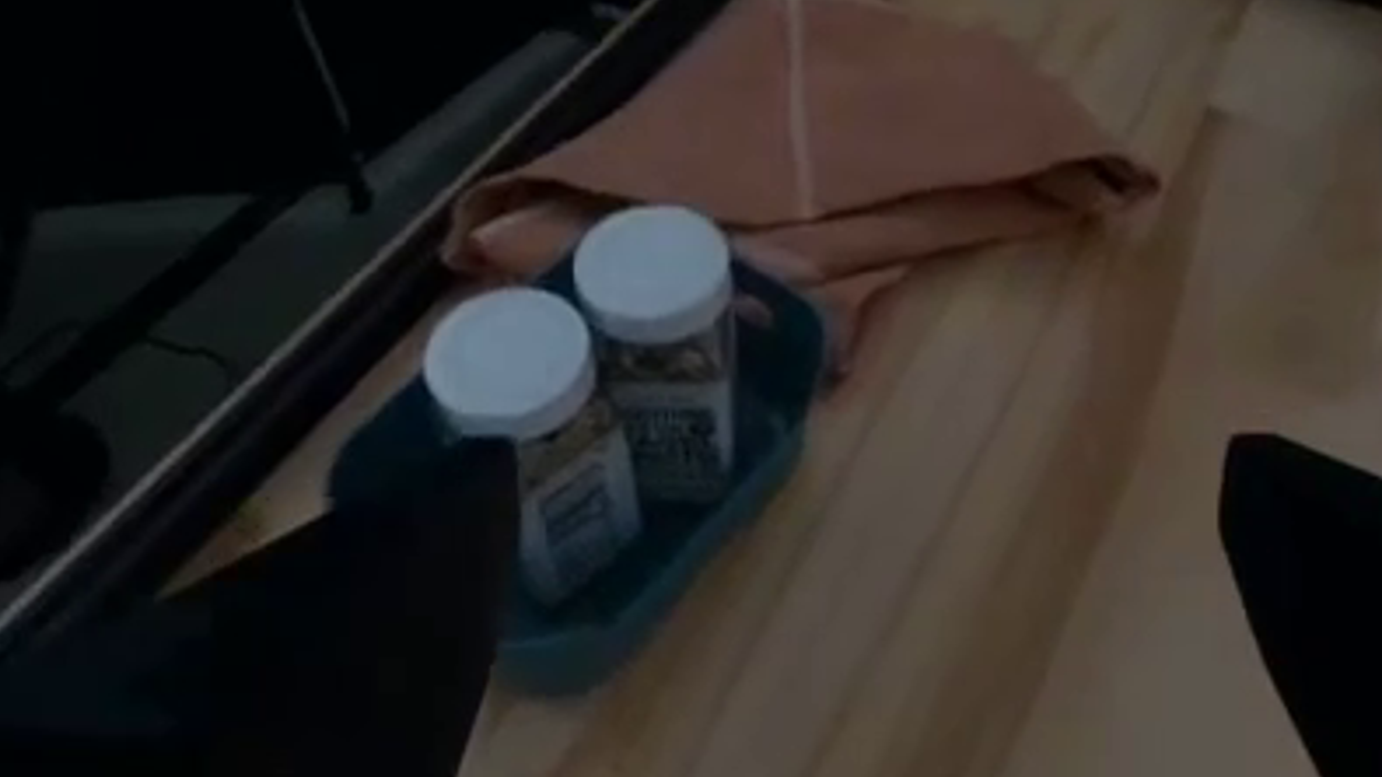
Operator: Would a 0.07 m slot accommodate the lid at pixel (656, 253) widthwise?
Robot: Yes
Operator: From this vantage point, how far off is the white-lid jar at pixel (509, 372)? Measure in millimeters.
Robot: 302 mm
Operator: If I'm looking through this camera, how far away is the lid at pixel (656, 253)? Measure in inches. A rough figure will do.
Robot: 13 in
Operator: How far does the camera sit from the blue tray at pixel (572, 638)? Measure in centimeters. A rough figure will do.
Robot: 32 cm
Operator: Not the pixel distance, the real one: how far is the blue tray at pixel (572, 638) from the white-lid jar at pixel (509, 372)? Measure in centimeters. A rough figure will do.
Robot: 8 cm
